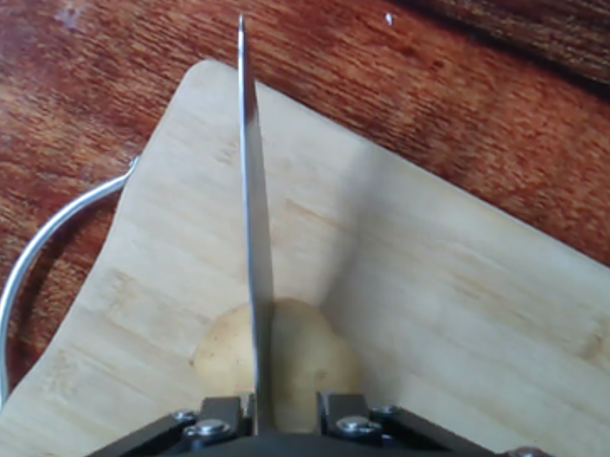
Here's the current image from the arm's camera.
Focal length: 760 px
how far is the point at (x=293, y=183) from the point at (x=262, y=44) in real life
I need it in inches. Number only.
2.6
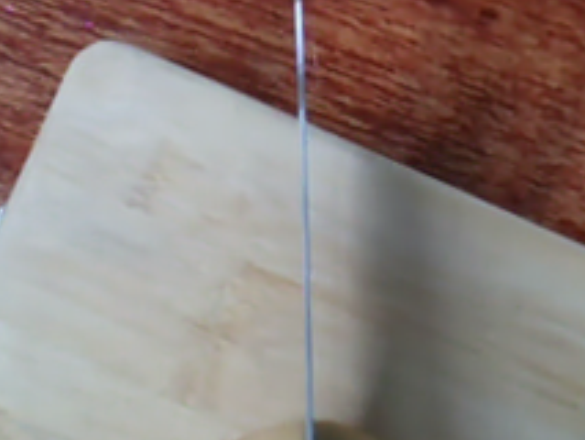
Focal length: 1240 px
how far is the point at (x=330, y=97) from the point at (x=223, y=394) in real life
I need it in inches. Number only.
3.3
